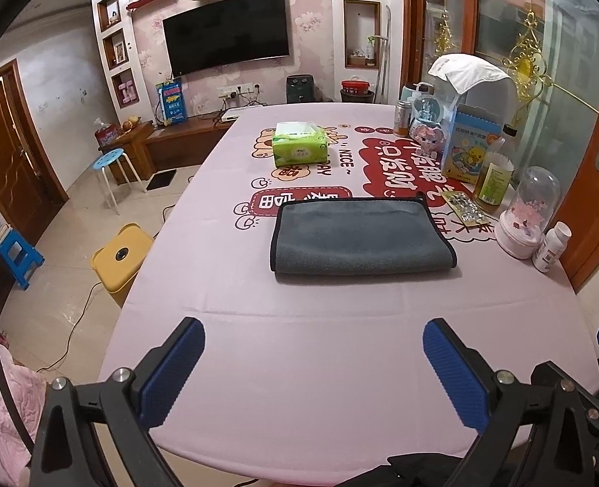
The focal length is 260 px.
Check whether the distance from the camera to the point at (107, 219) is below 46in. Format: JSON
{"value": false}
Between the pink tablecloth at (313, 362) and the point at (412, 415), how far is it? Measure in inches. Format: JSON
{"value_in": 6}
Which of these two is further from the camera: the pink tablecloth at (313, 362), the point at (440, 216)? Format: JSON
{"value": "point at (440, 216)"}
